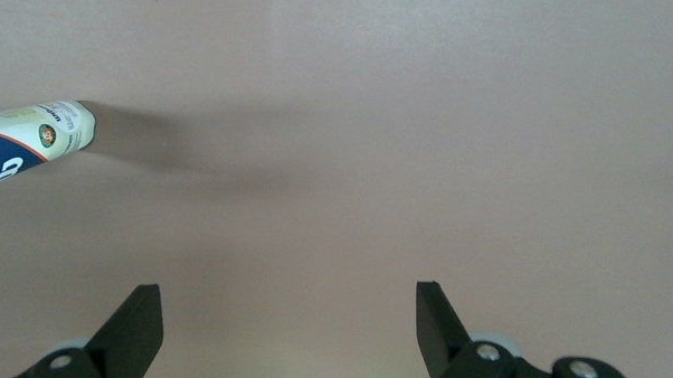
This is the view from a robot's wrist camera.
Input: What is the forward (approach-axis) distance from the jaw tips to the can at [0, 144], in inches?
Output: Approx. 11.0 inches.
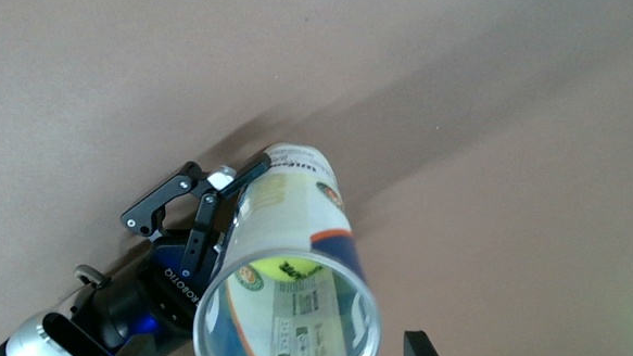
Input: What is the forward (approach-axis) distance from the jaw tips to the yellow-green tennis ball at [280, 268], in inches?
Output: Approx. 3.5 inches.
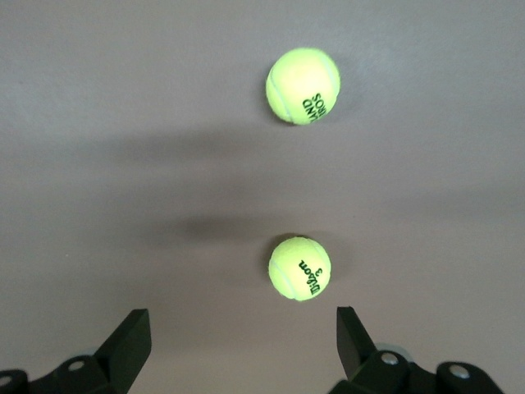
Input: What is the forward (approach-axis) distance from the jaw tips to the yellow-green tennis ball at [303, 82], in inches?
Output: Approx. 4.9 inches.
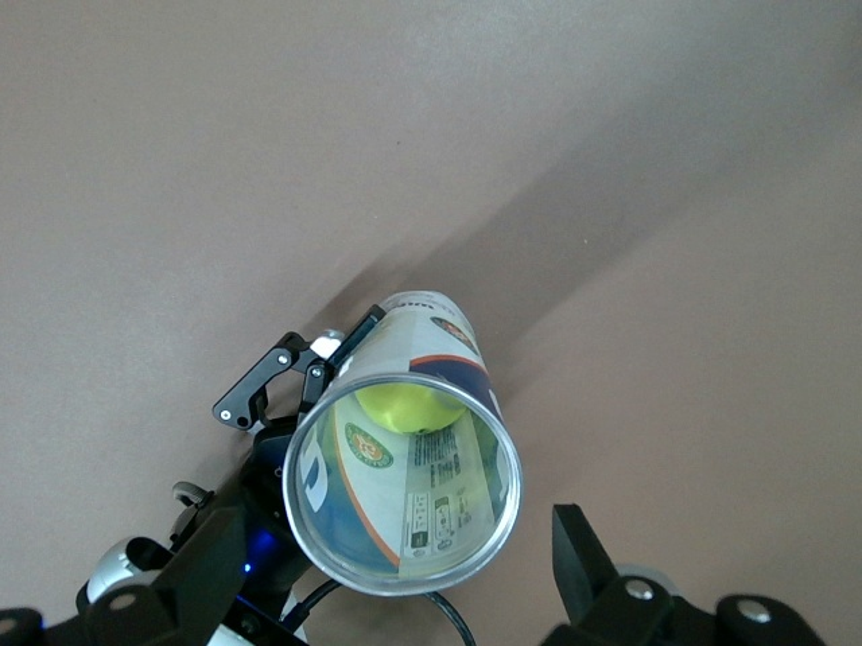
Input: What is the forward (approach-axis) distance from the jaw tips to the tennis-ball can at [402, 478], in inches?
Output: Approx. 2.4 inches.
